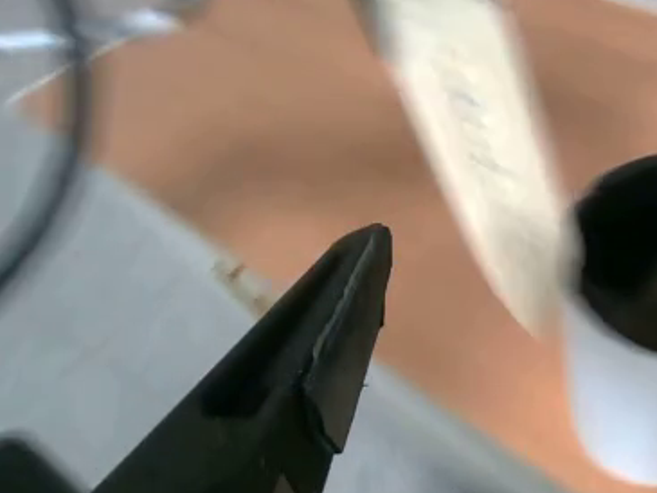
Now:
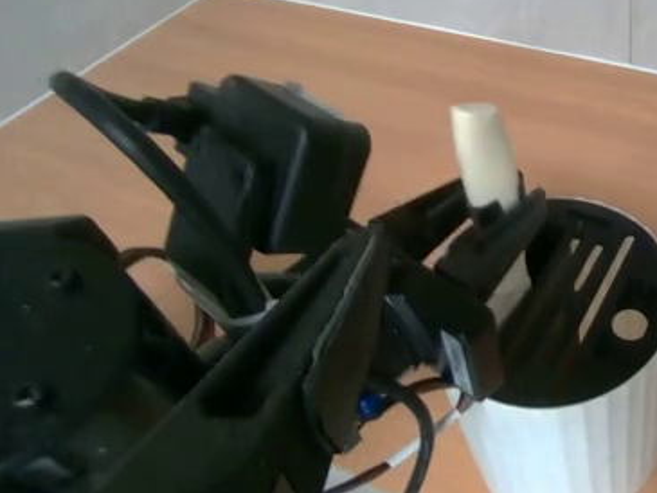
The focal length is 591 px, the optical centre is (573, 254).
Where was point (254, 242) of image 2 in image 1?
moved
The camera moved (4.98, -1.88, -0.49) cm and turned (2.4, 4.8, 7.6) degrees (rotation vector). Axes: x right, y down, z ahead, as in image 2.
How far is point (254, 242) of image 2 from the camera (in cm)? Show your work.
Same point in image 1: it moved, so can't triangulate
Depth ≈ 19.2 cm
